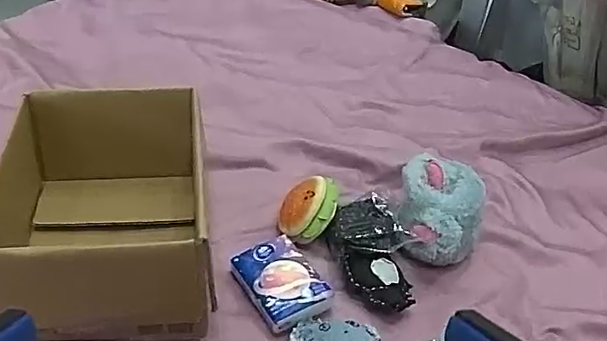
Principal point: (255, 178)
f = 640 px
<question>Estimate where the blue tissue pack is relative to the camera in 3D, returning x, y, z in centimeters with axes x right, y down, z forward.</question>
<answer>(2.9, 8.8, 46.2)</answer>
